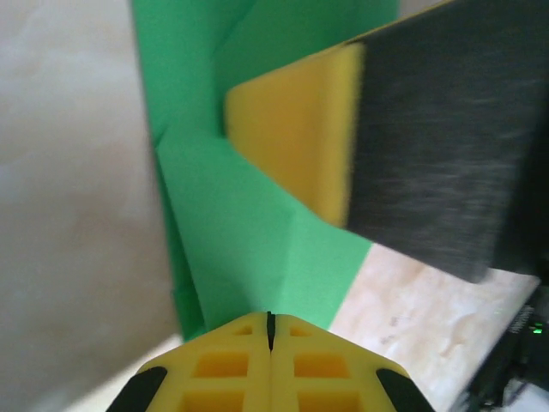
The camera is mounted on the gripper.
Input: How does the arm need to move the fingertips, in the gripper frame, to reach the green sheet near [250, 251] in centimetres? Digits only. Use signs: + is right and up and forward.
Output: -1, 1, 2
